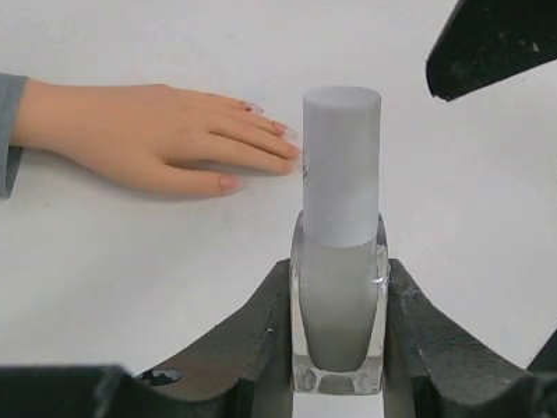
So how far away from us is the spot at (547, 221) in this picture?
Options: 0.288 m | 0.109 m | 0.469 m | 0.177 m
0.469 m
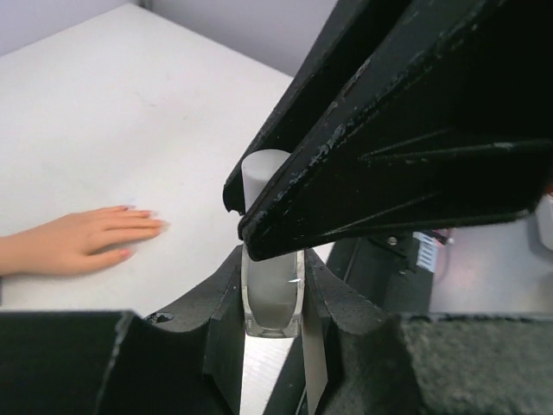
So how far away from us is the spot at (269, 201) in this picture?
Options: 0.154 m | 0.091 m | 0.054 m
0.091 m
